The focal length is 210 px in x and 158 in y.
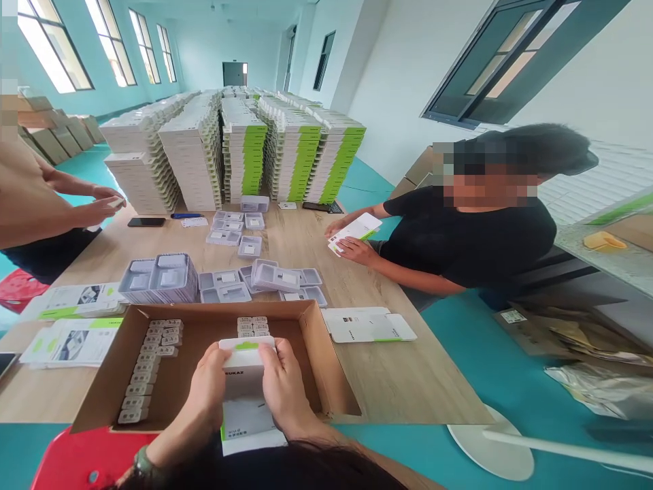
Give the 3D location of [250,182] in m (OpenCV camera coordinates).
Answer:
(-0.354, -0.403, 0.961)

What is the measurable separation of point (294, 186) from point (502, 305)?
1.86 metres

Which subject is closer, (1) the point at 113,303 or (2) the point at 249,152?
(1) the point at 113,303

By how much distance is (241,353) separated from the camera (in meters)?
0.30

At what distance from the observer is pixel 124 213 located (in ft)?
2.55

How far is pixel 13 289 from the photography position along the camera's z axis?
0.57m

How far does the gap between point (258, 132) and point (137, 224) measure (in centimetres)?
78.8

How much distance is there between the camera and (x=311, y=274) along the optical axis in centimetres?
78.3

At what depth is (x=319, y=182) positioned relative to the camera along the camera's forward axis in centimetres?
112.2

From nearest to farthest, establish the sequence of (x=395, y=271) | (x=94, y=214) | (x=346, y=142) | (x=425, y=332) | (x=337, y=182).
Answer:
(x=94, y=214), (x=425, y=332), (x=395, y=271), (x=346, y=142), (x=337, y=182)

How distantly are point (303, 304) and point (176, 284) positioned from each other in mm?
350

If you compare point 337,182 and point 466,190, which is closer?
point 466,190

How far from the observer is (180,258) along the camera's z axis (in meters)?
0.51

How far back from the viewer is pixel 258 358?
303 millimetres

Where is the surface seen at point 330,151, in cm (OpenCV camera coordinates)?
(1.1, -55.2, 99.2)

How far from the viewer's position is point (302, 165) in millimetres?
1003

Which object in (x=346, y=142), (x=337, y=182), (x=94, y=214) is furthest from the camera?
(x=337, y=182)

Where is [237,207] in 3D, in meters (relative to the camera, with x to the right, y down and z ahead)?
(-0.434, -0.250, 0.978)

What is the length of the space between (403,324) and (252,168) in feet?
3.13

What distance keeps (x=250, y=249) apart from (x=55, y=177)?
82.9 cm

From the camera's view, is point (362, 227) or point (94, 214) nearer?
point (94, 214)

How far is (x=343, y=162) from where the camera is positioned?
3.453ft

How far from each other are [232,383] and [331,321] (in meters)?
0.42
